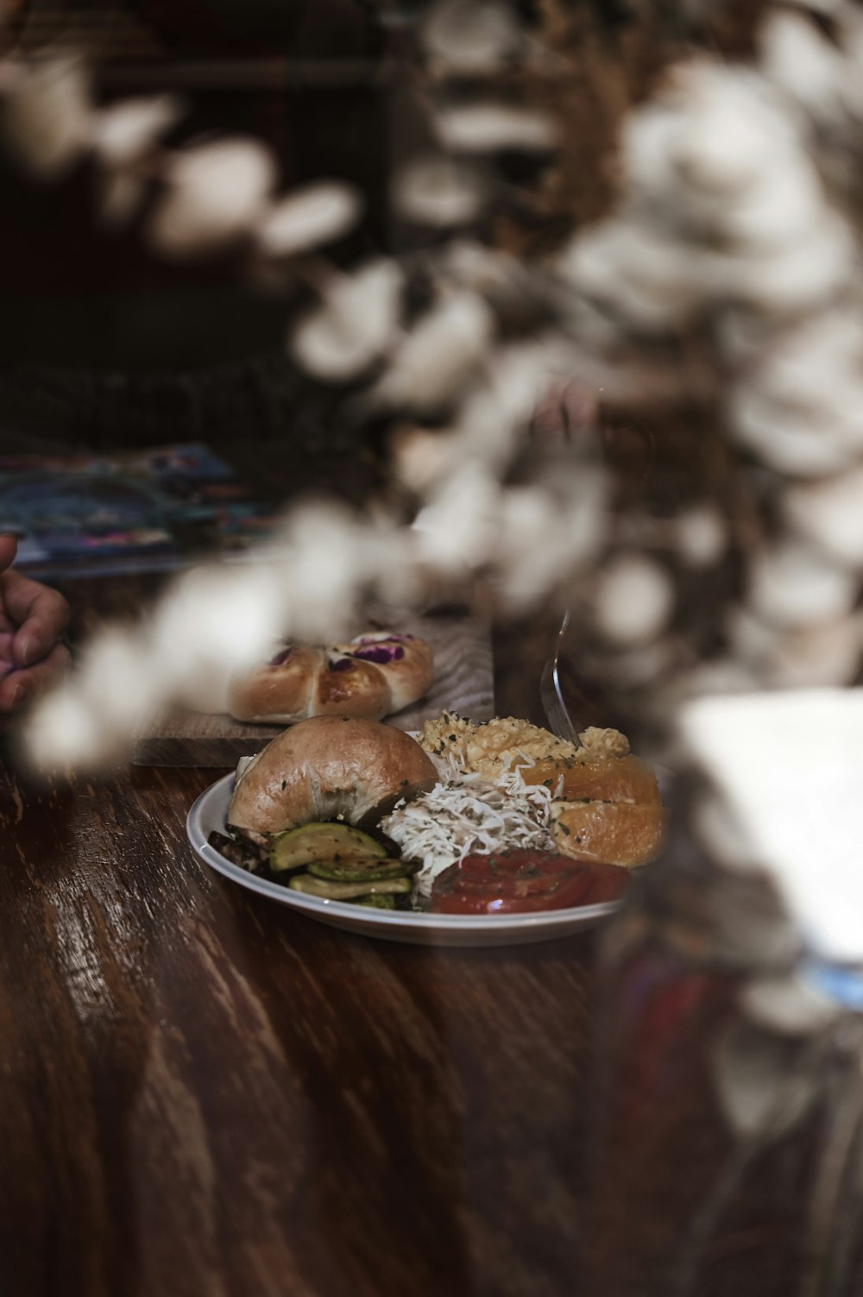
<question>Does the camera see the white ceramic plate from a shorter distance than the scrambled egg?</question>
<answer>Yep.</answer>
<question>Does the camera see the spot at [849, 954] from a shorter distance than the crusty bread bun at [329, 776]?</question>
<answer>Yep.</answer>
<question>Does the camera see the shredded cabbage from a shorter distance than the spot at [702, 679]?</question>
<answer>Nope.</answer>
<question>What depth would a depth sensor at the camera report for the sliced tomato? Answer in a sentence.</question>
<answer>The range from the camera to the sliced tomato is 100.4 centimetres.</answer>
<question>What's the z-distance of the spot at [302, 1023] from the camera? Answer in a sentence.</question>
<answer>The spot at [302, 1023] is at a depth of 97.9 centimetres.</answer>
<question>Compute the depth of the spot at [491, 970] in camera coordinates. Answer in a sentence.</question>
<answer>The distance between the camera and the spot at [491, 970] comes out to 101.3 centimetres.</answer>
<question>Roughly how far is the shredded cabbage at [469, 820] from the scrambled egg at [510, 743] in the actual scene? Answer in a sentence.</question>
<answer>The segment joining the shredded cabbage at [469, 820] and the scrambled egg at [510, 743] has a length of 12.4 centimetres.</answer>
